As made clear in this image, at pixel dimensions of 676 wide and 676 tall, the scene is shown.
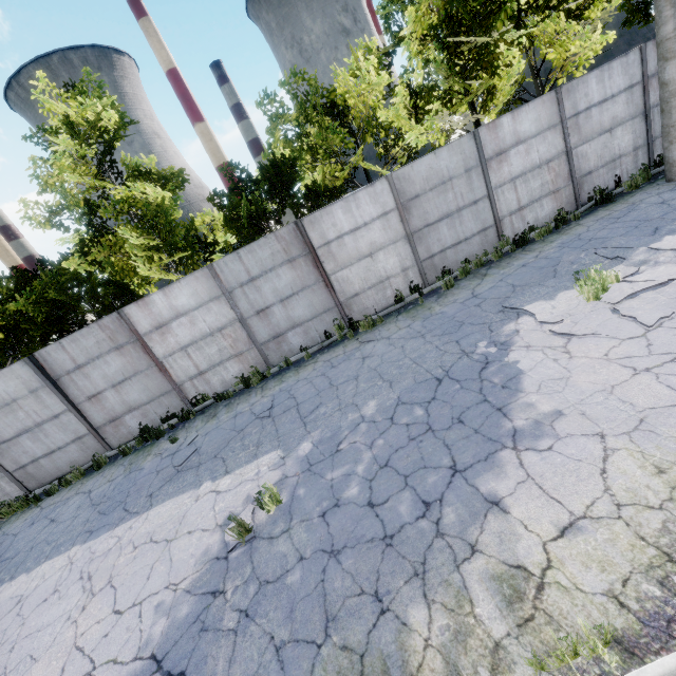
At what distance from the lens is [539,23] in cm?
1485

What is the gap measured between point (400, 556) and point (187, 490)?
199 inches

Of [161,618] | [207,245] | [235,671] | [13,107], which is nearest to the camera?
[235,671]

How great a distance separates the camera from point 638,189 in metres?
10.6

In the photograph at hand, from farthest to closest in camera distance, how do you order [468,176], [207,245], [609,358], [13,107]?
[13,107]
[207,245]
[468,176]
[609,358]

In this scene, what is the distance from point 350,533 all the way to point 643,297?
645 cm

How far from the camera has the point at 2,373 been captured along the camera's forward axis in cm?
966

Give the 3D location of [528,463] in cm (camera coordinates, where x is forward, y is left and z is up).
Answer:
(428, -241, -159)

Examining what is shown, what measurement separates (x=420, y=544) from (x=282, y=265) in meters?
8.16

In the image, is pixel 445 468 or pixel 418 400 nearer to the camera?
pixel 445 468

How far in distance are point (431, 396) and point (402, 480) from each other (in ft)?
6.07

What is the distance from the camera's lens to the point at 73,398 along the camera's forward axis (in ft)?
33.9

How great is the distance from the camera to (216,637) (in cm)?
410

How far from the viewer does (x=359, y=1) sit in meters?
66.2

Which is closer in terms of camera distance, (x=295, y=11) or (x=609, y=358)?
(x=609, y=358)

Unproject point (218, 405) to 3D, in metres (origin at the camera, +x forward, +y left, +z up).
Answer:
(10.45, 3.70, -2.07)

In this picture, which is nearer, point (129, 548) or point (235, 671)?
point (235, 671)

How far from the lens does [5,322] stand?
12711mm

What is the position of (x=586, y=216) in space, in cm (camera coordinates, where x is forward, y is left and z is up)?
(1060, -780, 383)

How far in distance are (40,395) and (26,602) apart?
19.1 ft

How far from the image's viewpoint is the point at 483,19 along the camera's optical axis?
958 cm

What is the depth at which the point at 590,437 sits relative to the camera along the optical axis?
4.21 m

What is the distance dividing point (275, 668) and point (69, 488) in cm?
968
